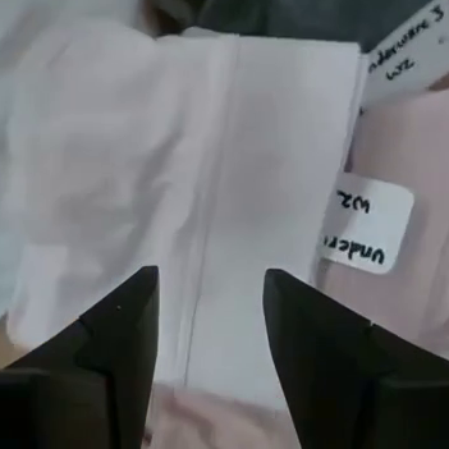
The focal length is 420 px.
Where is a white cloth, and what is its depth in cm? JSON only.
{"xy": [179, 133], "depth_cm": 15.7}
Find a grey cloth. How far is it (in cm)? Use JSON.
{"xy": [342, 14], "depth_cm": 16.8}
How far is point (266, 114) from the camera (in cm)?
15.4
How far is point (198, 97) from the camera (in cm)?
15.4
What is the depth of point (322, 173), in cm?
16.0
